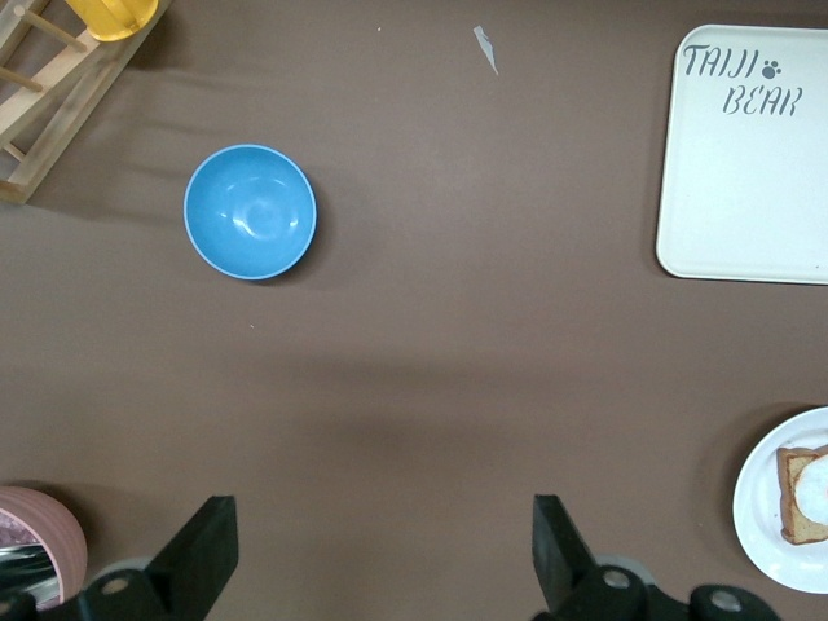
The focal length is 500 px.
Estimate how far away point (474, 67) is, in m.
0.54
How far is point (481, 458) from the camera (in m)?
0.58
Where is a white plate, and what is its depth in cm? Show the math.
Location: (743, 216)
Opposite edges: (741, 278), (751, 28)
Size in pixels = √((751 - 741)² + (278 - 28)²) = 250 px
Actual size ≈ 26.5 cm
Depth = focal length · actual size / size in pixels = 500 · 26.5 / 250 = 53.0 cm
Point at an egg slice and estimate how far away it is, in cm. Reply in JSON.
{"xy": [809, 507], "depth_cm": 56.1}
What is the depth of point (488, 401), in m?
0.58
